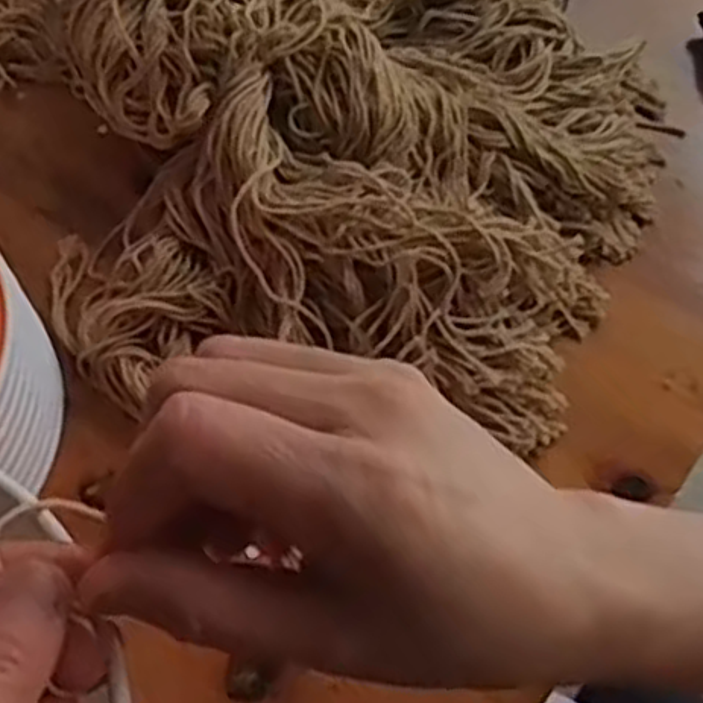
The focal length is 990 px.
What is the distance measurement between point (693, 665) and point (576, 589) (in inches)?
1.85

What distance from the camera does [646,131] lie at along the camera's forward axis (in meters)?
0.459

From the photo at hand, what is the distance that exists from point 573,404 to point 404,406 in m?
0.194

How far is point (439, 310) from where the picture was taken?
37.4 cm

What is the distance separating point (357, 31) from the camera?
411mm

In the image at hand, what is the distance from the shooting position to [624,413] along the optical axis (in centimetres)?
39.6

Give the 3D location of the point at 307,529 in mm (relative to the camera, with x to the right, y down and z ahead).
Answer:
(-9, 36, 204)

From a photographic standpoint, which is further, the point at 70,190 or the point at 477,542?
the point at 70,190

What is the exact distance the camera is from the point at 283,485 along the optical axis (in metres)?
0.202

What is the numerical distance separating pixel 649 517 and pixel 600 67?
0.833ft

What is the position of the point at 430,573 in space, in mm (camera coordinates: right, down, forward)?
(17, 47, 213)

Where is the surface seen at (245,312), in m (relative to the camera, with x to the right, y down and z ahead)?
(-0.043, -0.016, 0.401)

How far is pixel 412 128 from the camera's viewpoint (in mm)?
406

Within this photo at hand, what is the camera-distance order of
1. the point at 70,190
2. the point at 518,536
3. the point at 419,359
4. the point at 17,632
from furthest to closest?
the point at 70,190, the point at 419,359, the point at 518,536, the point at 17,632

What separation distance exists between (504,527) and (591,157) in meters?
0.244

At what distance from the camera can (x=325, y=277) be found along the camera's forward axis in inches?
15.12

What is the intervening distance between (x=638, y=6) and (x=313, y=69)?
8.65 inches

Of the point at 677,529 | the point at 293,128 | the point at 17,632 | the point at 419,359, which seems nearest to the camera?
the point at 17,632

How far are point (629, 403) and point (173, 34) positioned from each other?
0.792 ft

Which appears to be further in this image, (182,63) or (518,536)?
(182,63)

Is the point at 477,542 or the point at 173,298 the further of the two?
the point at 173,298

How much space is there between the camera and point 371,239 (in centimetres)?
38.0

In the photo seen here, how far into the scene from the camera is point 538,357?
0.391m
